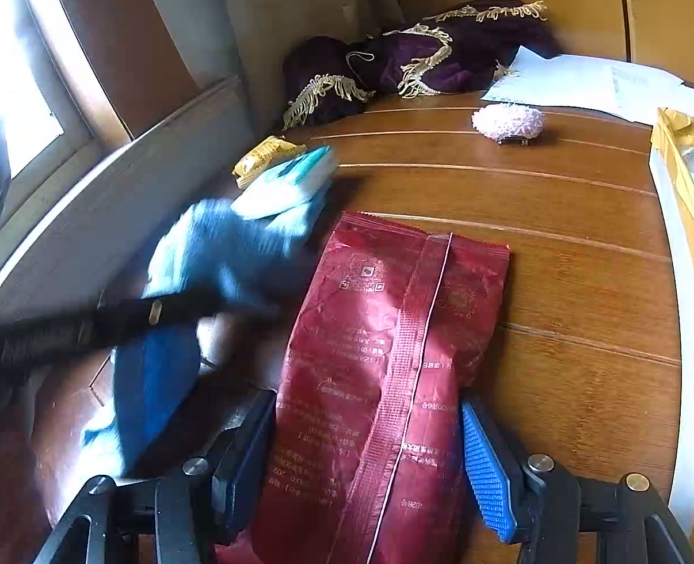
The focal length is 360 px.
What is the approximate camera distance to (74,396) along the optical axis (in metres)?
0.200

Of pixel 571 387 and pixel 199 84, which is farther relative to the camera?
pixel 199 84

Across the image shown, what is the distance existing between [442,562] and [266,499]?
2.23 inches

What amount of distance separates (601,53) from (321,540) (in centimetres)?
67.7

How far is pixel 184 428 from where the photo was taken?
153mm

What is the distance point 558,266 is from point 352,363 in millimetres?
112

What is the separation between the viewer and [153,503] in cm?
6.1

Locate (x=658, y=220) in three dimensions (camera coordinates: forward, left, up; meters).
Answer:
(0.144, -0.180, 0.040)

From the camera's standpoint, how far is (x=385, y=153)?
279 millimetres

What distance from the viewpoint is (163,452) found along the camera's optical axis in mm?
146

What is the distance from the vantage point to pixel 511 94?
312 millimetres

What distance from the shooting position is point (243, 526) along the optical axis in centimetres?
6.6

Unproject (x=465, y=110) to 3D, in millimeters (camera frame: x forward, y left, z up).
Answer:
(306, -113, 171)

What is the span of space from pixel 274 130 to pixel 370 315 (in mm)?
381

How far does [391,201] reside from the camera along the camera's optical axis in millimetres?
226

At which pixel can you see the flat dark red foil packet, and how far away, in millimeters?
[384,397], 103 millimeters

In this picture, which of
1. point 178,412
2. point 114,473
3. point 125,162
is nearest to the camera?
point 114,473

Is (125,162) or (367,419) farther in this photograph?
(125,162)
